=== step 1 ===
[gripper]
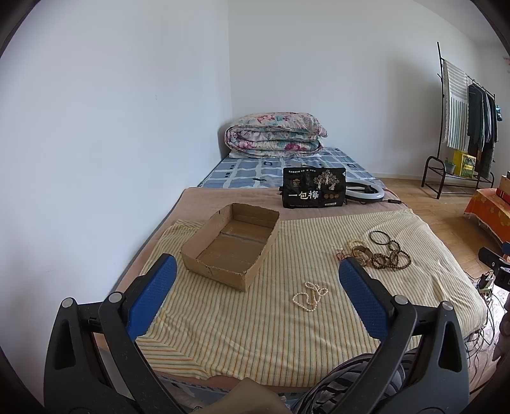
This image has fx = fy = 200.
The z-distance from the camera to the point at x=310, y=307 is 0.34 metres.
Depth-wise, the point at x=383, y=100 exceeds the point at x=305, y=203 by 0.82 metres.
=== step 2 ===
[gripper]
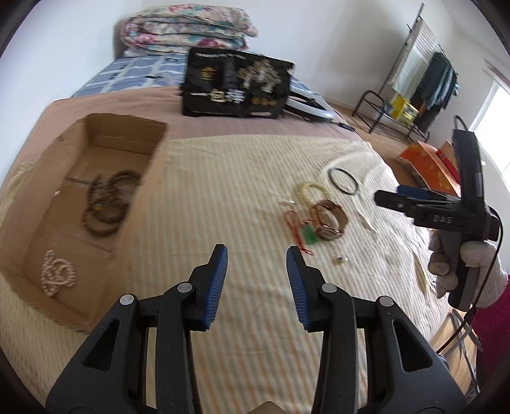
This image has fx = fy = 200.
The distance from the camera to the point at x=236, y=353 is 0.15 metres.
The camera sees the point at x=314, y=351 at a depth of 0.16 metres.
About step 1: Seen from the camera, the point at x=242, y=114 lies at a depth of 1.76 metres.
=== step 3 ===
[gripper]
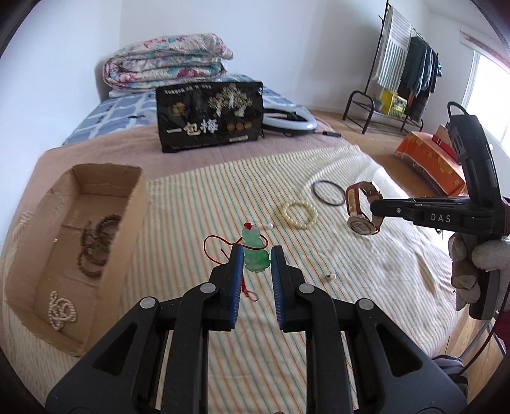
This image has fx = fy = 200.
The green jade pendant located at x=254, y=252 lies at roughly 0.12 metres from the camera.
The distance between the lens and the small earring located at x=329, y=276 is 0.23 metres.
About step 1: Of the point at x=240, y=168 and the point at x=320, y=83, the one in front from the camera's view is the point at x=240, y=168.
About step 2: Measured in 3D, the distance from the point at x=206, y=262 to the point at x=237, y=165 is 0.16 metres.
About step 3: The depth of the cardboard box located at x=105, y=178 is 0.25 metres.
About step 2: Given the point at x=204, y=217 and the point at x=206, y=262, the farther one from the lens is the point at x=204, y=217.
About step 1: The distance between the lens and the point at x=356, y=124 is 1.69 metres.
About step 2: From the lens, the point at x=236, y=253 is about 0.22 metres away.
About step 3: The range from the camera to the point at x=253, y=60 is 1.36 metres.
